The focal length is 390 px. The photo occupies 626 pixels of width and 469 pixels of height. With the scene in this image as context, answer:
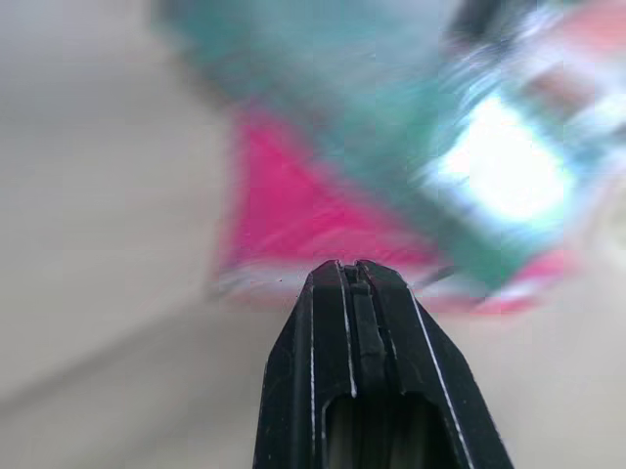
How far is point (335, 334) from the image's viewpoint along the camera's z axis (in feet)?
0.210

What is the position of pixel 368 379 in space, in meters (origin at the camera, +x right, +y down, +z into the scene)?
(0.009, 0.022, 0.058)

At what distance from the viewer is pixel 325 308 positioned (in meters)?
0.069

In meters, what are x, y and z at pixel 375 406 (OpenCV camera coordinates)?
(0.010, 0.026, 0.058)

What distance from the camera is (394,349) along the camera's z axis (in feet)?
0.202

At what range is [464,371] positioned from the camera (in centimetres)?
6.2

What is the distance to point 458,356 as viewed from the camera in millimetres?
64

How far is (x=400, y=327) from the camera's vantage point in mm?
66

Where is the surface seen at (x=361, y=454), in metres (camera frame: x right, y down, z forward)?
(0.008, 0.035, 0.060)

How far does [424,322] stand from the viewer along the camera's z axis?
2.69 inches

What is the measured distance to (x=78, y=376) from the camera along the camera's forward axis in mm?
123

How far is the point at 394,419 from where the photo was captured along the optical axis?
5.8cm
